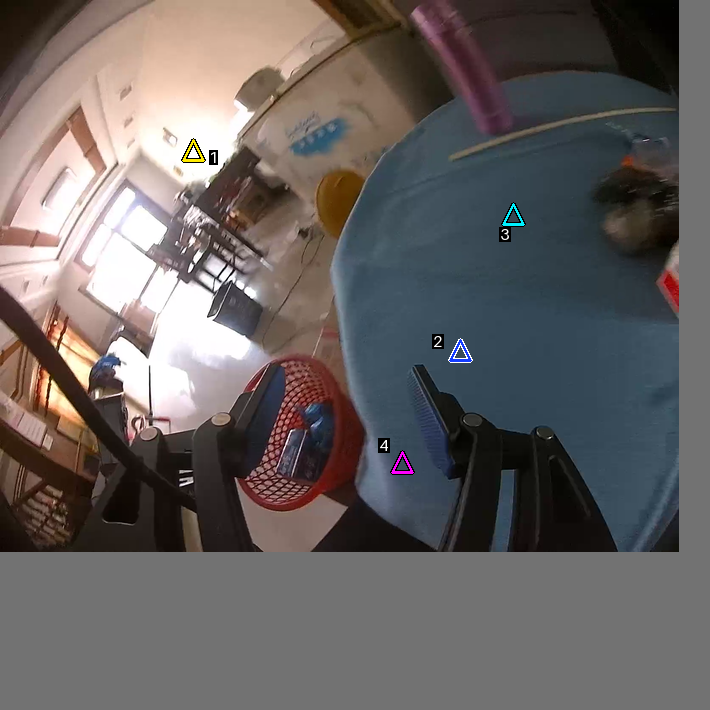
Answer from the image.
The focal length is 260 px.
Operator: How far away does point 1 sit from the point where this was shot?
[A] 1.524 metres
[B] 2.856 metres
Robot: B
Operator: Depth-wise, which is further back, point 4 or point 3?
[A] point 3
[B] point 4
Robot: A
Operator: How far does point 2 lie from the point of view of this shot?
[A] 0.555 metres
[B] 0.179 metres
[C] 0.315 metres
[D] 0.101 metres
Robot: B
